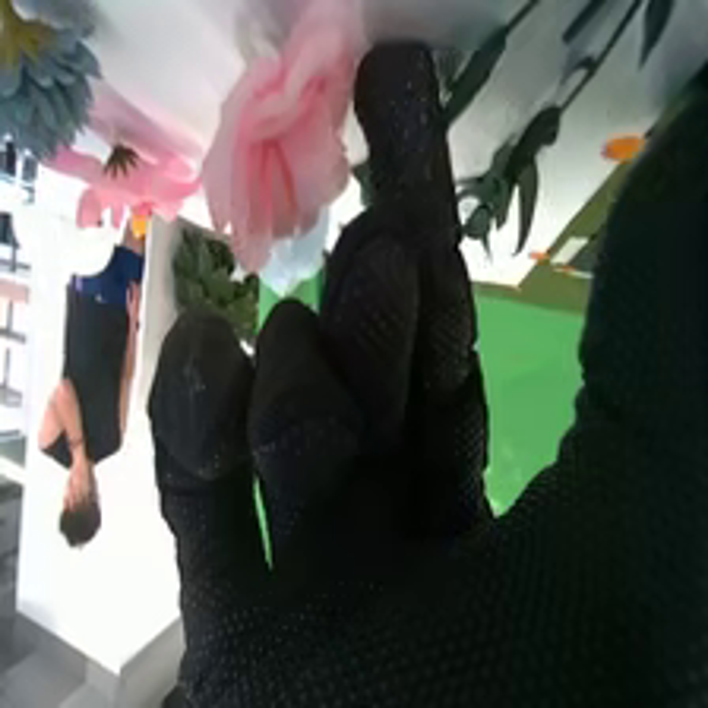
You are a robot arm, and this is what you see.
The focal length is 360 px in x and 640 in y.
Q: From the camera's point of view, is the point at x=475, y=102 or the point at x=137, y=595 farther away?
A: The point at x=137, y=595
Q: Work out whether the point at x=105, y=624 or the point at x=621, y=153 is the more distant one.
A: The point at x=105, y=624
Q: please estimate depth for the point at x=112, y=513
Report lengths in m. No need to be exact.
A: 2.8 m
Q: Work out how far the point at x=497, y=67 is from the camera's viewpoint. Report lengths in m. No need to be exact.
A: 0.1 m
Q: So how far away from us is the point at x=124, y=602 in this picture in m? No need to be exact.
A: 2.8 m
